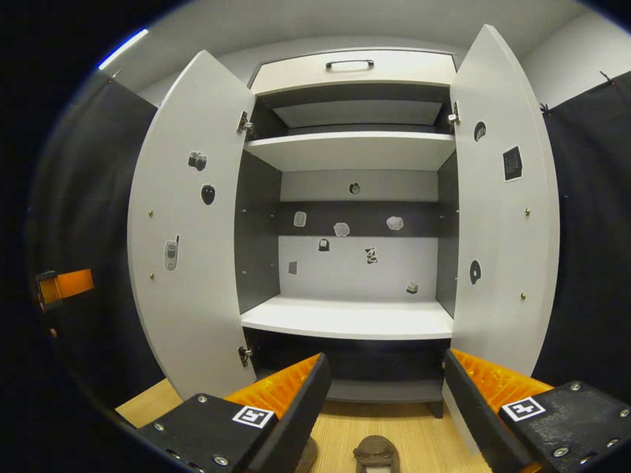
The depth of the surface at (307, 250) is 78.7 centimetres.
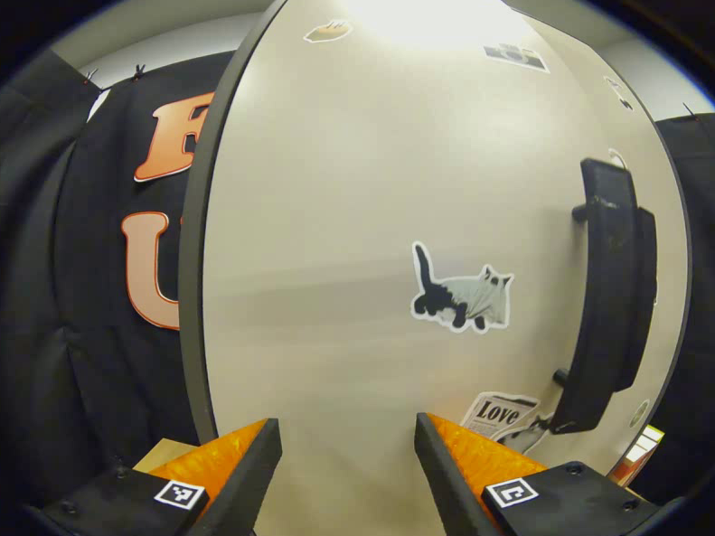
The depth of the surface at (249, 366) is 17.0 centimetres.
